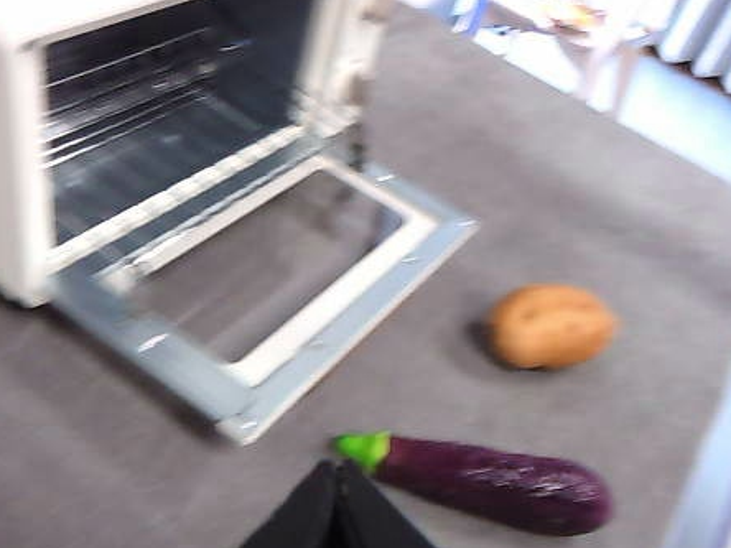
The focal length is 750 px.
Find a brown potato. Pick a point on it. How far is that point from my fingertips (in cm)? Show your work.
Where the fingertips would meet: pixel (341, 514), depth: about 12.3 cm
Brown potato: pixel (550, 326), depth: about 52.6 cm
Forward = object depth - fingertip depth = 52.6 - 12.3 = 40.3 cm
Right of the fingertips: about 15.1 cm
Down from the fingertips: about -3.6 cm
Distance = sqrt(forward^2 + right^2 + down^2) = sqrt(40.3^2 + 15.1^2 + (-3.6)^2) = 43.2 cm
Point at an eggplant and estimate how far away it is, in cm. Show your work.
Position in the image: (537, 494)
Edges: (467, 511), (477, 446)
Span in pixels = sqrt((477 - 467)^2 + (511 - 446)^2) = 66 px
True span: about 4.0 cm
Distance from the camera = focal length * true span / span in pixels = 750 * 4.0 / 66 = 45.5 cm
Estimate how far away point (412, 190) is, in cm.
60.2
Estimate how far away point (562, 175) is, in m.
0.767
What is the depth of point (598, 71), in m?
1.917
